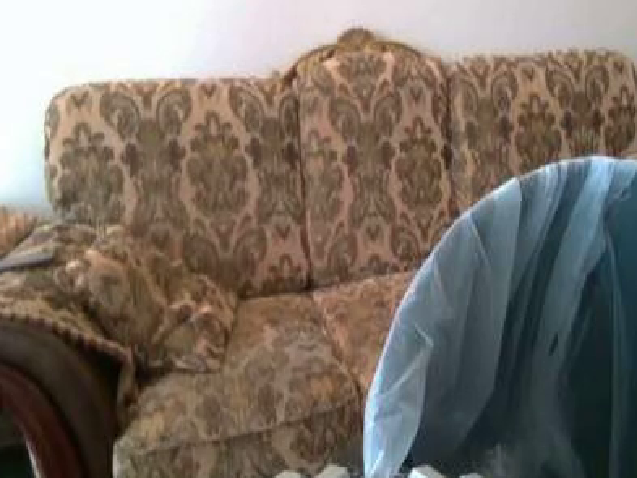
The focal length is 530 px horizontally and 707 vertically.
The distance from the camera to the spot at pixel <265, 269> is 5.4 feet.
The depth of the spot at pixel <149, 179> is 5.2 feet.
The distance of the spot at pixel <149, 179> from the spot at pixel <88, 409> is about 2.1 feet.
The camera depth at the spot at pixel <603, 2> is 7.1 feet.
For the spot at pixel <192, 337> versus the spot at pixel <88, 409>, closer to the camera is the spot at pixel <88, 409>.
distance from the spot at pixel <192, 337> to the spot at pixel <224, 388> is roughly 0.5 feet
The distance from the camera to the spot at pixel <143, 292> comes out to 4.1 feet.
